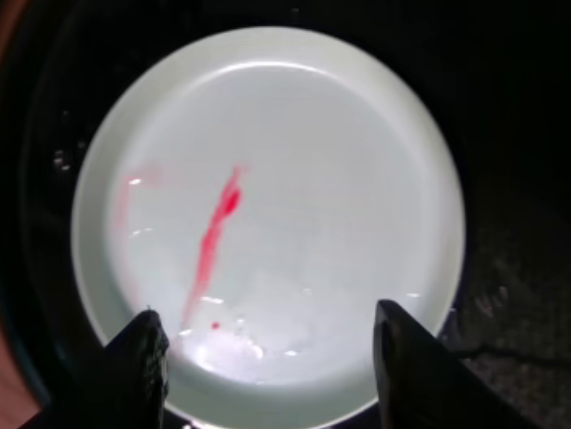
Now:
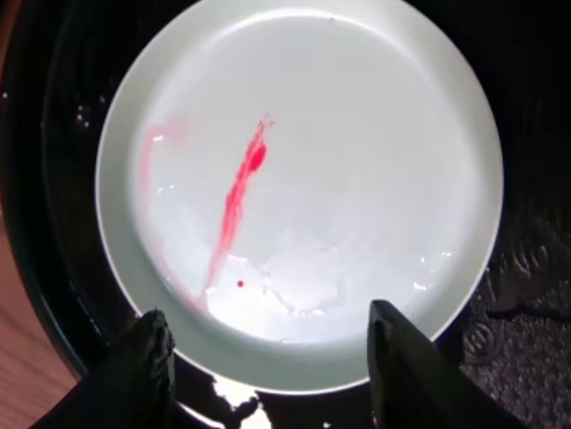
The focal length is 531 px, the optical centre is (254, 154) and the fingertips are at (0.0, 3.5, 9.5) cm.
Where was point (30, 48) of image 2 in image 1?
[9, 91]
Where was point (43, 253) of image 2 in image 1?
[18, 297]
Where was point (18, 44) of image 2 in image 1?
[1, 85]
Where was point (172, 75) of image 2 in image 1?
[149, 121]
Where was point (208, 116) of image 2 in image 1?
[184, 161]
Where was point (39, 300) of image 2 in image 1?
[13, 339]
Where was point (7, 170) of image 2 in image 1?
out of view
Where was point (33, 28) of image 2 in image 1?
[13, 72]
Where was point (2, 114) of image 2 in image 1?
out of view
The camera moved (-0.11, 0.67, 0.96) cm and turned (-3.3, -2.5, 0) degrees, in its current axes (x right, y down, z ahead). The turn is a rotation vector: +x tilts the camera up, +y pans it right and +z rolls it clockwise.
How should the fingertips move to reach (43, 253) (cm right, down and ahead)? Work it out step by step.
Match in image 1: (18, 297)
Lens distortion: small
Corrected for the turn = (18, 297) rotated by (3.3, 2.5, 0) degrees = (48, 262)
Shift in y = 262 − 253 = 9 px, too small to triangulate
Depth by eye ≈ 28.2 cm
Right of the camera = (x − centre x) × depth / focal length = (43 − 254) × 28.2 / 531 = -11.2 cm
Down from the camera = (y − centre y) × depth / focal length = (253 − 154) × 28.2 / 531 = 5.3 cm
From the fingertips = (right, down, depth) − fingertips = (-11.2, 5.3, 28.2) − (0.0, 3.5, 9.5) = (-11.2, 1.8, 18.7) cm
Is that point where the fingertips would close? no
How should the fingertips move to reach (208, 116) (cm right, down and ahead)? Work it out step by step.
Match in image 1: (184, 161)
Lens distortion: small
Corrected for the turn = (184, 161) rotated by (3.3, 2.5, 0) degrees = (207, 130)
Shift in y = 130 − 116 = 14 px
Pixels from centre = 130 − 154 = -24 px
Depth = (focal length × move down − pixels from centre × move ahead) / shift = (531 × 0.67 − (-24) × 0.96) / 14 = (355.77 − (-23.04)) / 14 = 378.81 / 14 = 27.1 cm
Right of the camera = (x − centre x) × depth / focal length = (208 − 254) × 27.1 / 531 = -2.3 cm
Down from the camera = (y − centre y) × depth / focal length = (116 − 154) × 27.1 / 531 = -1.9 cm
From the fingertips = (right, down, depth) − fingertips = (-2.3, -1.9, 27.1) − (0.0, 3.5, 9.5) = (-2.3, -5.4, 17.6) cm
Is that point where the fingertips would close? no
